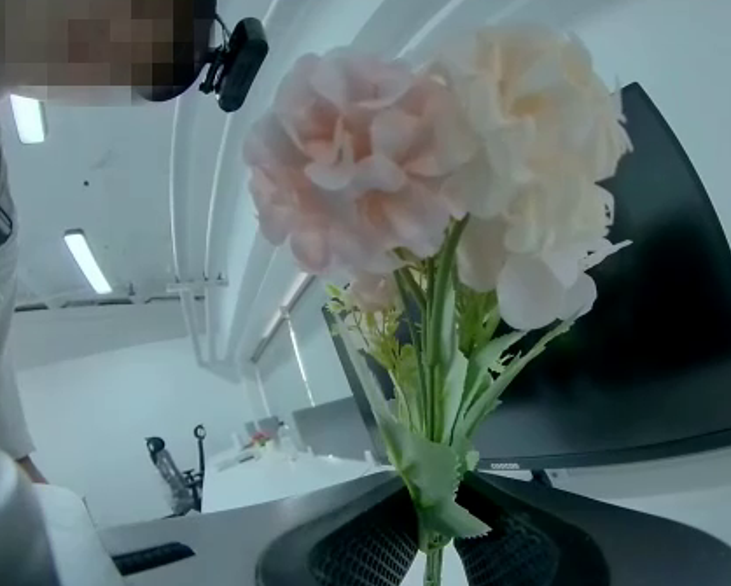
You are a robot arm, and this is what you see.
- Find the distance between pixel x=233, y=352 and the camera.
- 3.15 metres
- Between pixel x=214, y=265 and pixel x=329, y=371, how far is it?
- 0.97 metres
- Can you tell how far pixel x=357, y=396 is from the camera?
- 0.52 metres
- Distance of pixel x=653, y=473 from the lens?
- 0.17 metres
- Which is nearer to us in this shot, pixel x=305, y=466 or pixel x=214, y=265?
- Pixel x=305, y=466
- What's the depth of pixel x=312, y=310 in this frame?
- 1.64 metres
